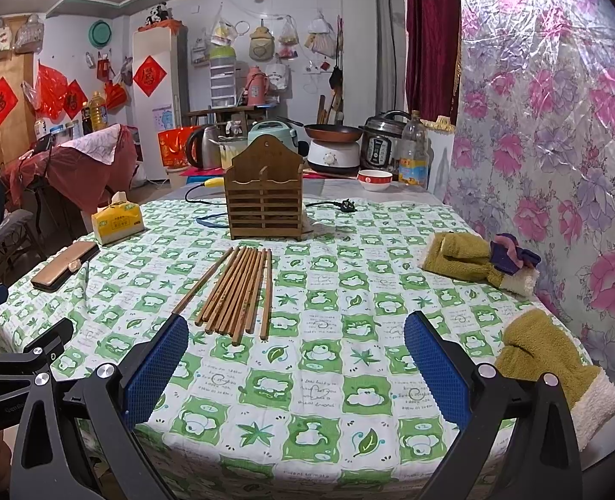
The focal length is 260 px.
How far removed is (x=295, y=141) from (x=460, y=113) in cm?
67.8

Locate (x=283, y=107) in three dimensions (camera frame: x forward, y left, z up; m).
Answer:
(2.338, 0.226, 1.407)

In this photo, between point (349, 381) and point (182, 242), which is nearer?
point (349, 381)

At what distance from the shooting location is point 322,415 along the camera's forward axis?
194 millimetres

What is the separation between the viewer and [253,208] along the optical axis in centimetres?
48.7

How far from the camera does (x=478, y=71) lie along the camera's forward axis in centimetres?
48.5

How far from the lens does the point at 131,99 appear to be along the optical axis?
2152 millimetres

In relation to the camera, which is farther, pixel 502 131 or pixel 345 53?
pixel 345 53

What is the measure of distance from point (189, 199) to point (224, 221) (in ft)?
0.928

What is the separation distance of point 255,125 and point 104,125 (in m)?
1.392

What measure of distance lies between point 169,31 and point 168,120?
954 mm

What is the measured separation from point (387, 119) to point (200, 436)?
1.193m

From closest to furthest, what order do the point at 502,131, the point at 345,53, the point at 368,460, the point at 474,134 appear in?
the point at 368,460, the point at 502,131, the point at 474,134, the point at 345,53

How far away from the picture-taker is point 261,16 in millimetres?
1785

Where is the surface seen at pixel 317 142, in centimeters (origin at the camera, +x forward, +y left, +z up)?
(102.4, -4.6, 44.4)

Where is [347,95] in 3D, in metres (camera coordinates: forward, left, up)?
(2.077, -0.376, 1.398)

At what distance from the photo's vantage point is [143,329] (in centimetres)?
26.6

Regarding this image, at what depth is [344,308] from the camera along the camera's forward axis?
328mm

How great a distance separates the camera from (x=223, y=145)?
1087mm

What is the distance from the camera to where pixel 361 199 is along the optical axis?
0.713 m

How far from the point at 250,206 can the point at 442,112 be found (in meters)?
0.682

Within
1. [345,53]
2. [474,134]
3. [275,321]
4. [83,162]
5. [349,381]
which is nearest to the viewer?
[349,381]
